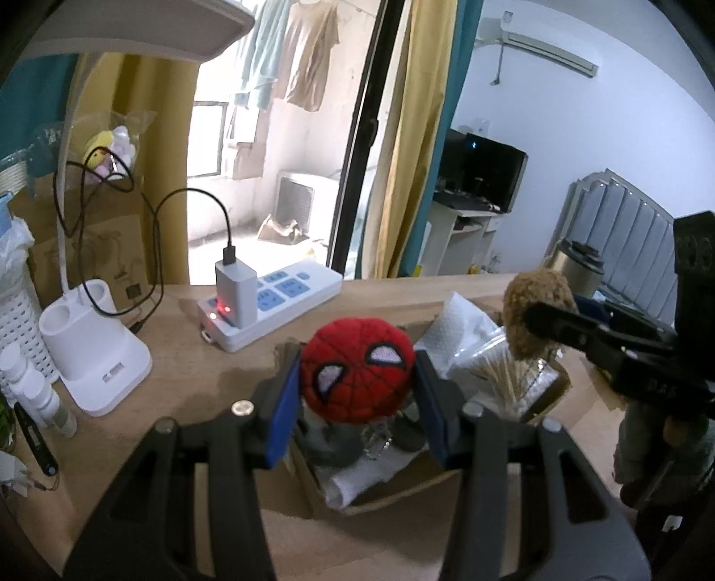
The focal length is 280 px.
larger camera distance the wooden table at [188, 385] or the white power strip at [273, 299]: white power strip
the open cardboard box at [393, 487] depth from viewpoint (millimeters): 171
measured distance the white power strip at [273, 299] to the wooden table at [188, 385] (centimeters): 13.9
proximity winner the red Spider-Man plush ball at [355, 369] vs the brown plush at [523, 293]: red Spider-Man plush ball
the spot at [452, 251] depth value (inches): 59.3
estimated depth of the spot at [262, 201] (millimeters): 2301
